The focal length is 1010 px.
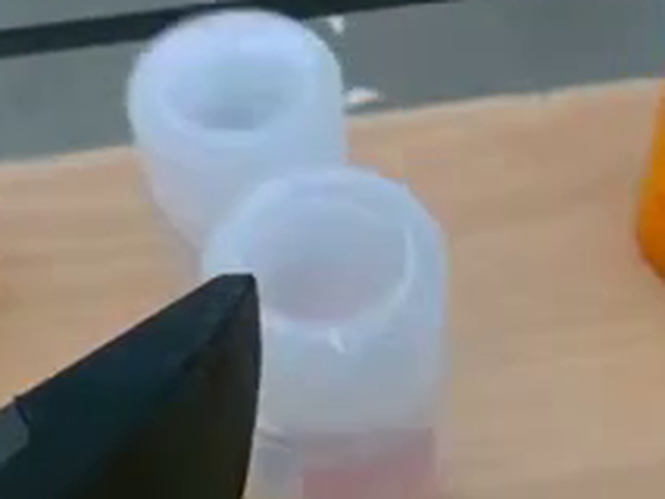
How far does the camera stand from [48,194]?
0.212m

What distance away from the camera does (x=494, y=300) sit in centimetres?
19.0

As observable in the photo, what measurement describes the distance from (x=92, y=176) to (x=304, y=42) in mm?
81

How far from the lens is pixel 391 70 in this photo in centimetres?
157.8

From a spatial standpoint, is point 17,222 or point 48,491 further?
point 17,222

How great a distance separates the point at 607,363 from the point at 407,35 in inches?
58.51

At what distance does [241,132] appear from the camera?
0.457ft

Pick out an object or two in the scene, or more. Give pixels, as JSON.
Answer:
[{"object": "clear bottle", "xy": [338, 353]}]

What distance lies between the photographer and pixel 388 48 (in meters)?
1.607

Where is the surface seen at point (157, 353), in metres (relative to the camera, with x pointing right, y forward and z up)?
(-0.014, 0.086, -0.008)

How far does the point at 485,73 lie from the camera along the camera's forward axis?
156.4cm

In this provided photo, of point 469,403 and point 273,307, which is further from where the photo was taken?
point 469,403

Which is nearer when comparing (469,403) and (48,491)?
(48,491)

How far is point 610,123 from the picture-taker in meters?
0.215

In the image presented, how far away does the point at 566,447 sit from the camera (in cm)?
17.3

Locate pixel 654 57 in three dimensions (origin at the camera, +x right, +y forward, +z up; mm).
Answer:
(516, 1563, 307)

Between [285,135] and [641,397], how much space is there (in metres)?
0.084

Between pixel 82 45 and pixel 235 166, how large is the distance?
158.1cm
